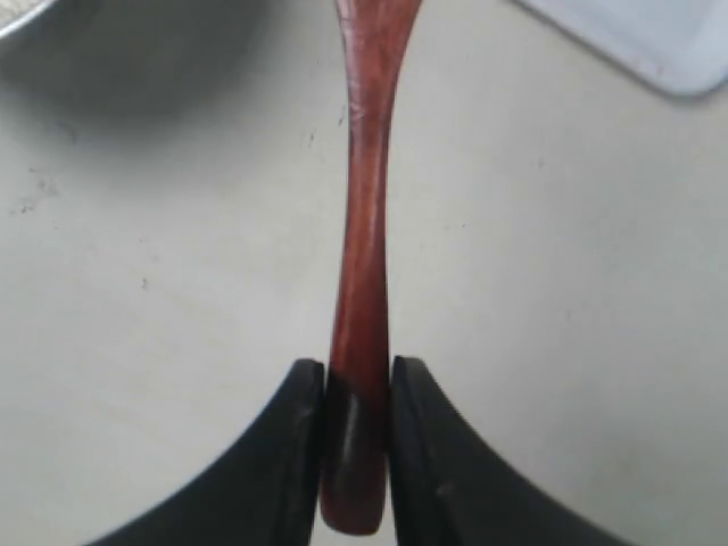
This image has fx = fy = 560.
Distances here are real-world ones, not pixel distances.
From the spot at pixel (x=247, y=473) to the spot at pixel (x=291, y=300) it is one hundred seventy-one millimetres.
In this image, the depth of the spot at pixel (x=564, y=97) is roughly two hundred fifty-five millimetres.
The camera sees the spot at pixel (x=414, y=155) at a depth of two hundred forty-six millimetres.
The spot at pixel (x=360, y=225) is at a depth of one hundred ten millimetres.
